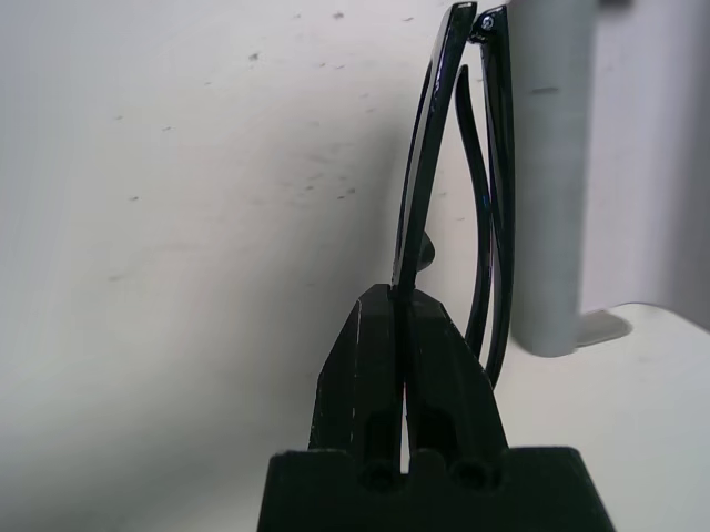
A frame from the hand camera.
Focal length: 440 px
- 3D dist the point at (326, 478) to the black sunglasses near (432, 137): 84 mm
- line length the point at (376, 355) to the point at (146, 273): 117 mm
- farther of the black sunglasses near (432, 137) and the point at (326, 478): the black sunglasses near (432, 137)
